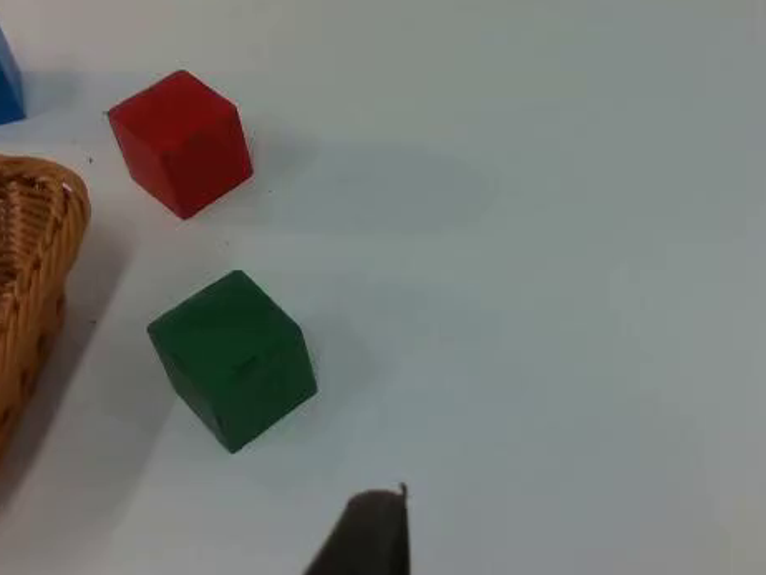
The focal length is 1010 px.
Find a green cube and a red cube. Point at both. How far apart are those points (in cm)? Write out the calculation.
Green cube: pixel (234, 358), depth ≈ 41.9 cm
Red cube: pixel (181, 141), depth ≈ 51.0 cm
Gap across the image ≈ 11.3 cm
Depth gap = 51.0 - 41.9 = 9.1 cm
Distance = √(gap across the image² + depth gap²) = √(11.3² + 9.1²) = 14.5 cm
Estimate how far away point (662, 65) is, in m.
0.61
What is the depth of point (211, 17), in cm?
66.0
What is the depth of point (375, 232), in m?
0.53
